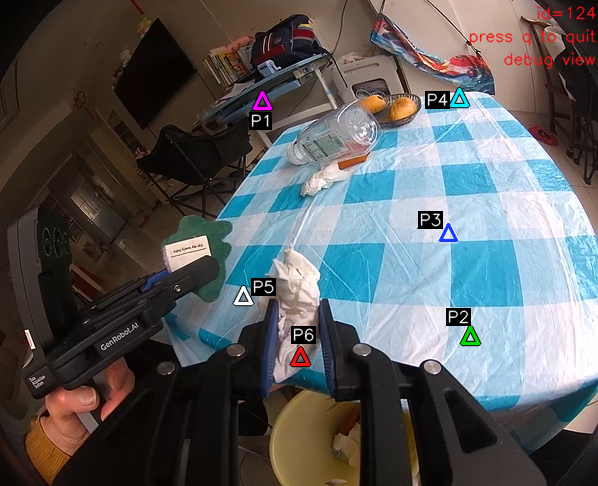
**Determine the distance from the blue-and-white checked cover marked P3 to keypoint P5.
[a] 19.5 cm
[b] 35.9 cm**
[a]

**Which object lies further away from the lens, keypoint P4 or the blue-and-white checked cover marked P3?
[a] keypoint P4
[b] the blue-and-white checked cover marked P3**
[a]

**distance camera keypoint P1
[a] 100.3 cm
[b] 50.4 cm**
[a]

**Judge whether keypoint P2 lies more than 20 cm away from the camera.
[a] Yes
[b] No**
[b]

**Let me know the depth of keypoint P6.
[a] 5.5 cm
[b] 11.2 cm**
[b]

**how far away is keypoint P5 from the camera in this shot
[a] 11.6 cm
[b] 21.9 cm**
[b]

